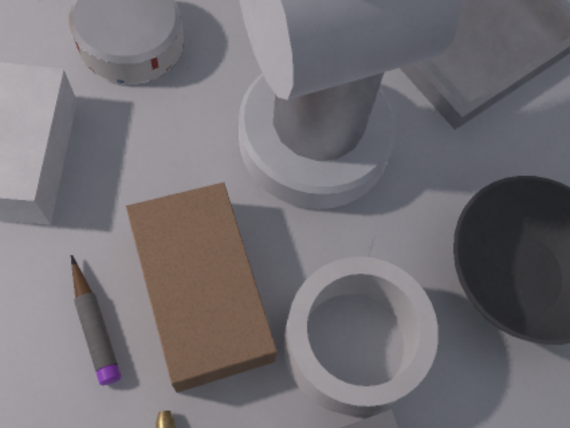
The picture puts pixel (298, 298) at a depth of 43 cm.
The real-world distance between the box near (200, 286) and the bowl near (539, 260) is approximately 26 cm.
The marker near (94, 329) appears at a camera distance of 45 cm.
Going straight from pixel (374, 110) to the marker near (94, 329) covers 26 cm.
Pixel (107, 366) is at a depth of 44 cm.
